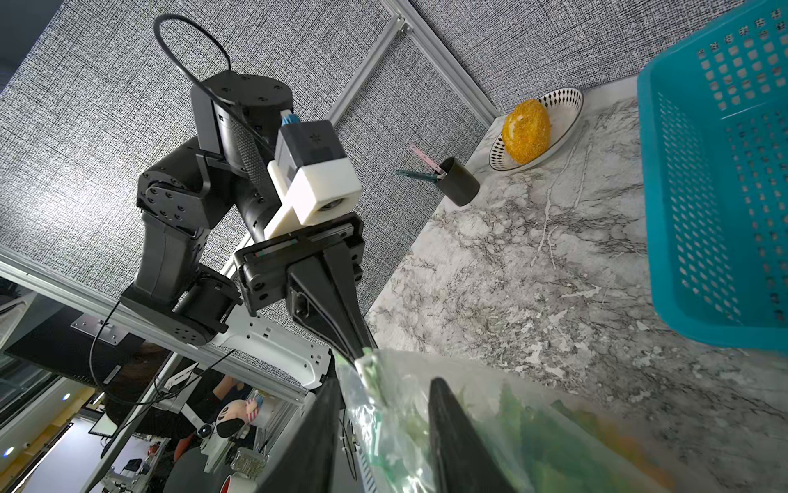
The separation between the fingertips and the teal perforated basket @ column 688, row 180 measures 39 centimeters.
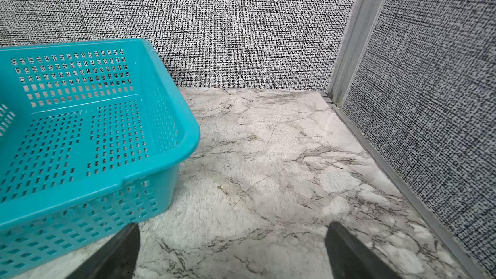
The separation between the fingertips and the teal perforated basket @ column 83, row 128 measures 35 centimeters.
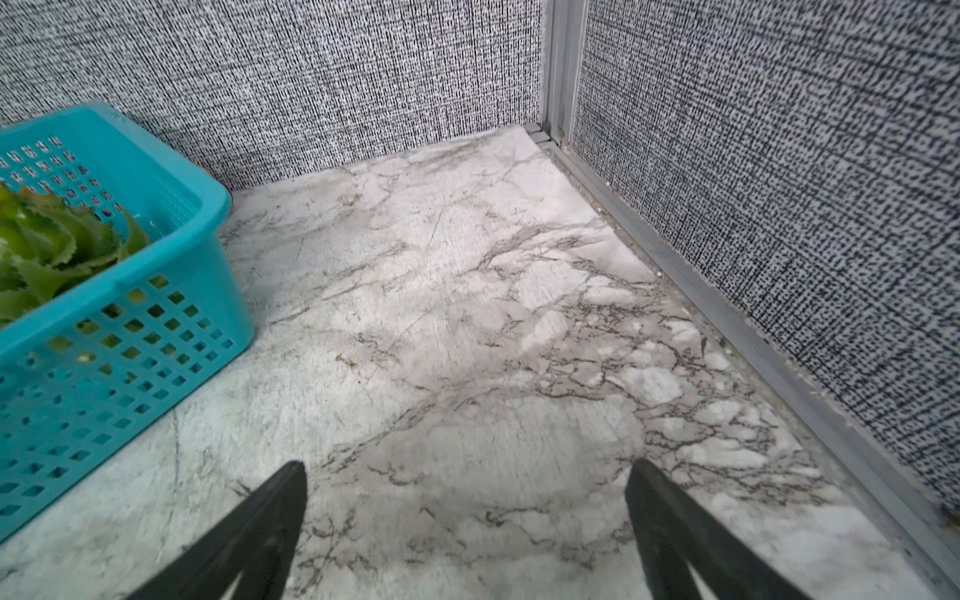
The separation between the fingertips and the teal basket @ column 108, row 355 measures 20 centimeters.
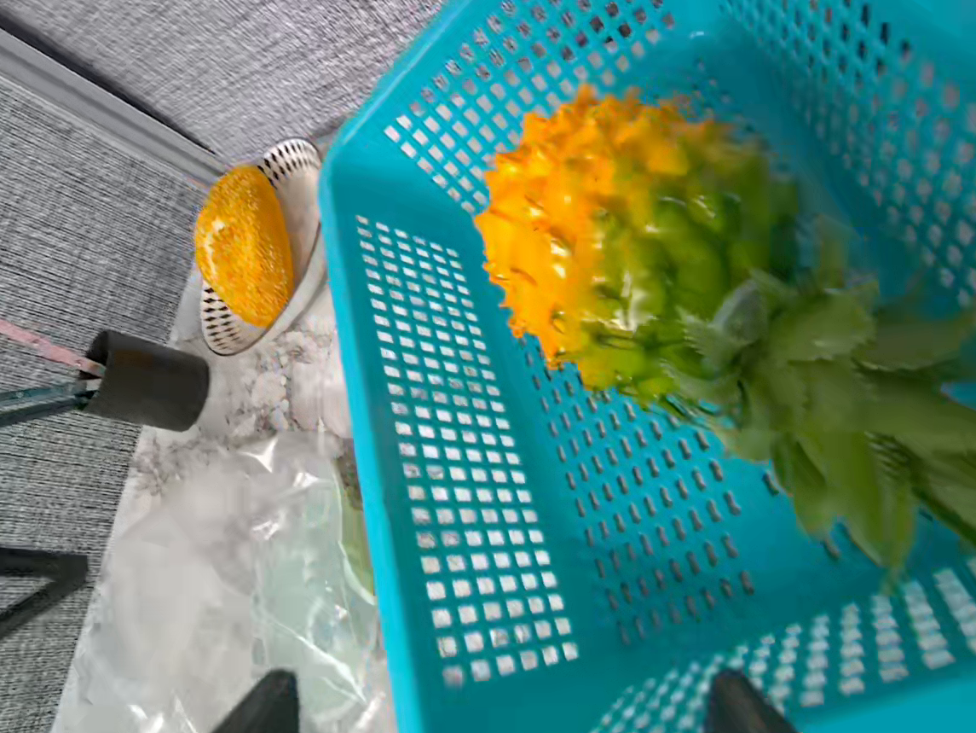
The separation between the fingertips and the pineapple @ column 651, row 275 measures 14 centimeters.
